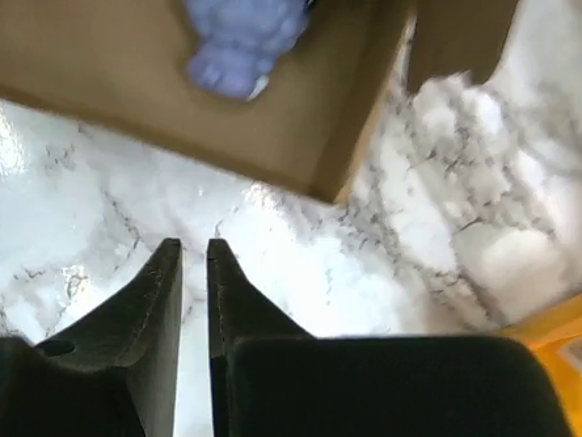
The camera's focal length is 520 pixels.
<question>Camera distance of the yellow packet?</question>
<answer>about 22.2 centimetres</answer>
<question>left or right to line up w/ the yellow packet?</question>
<answer>right</answer>
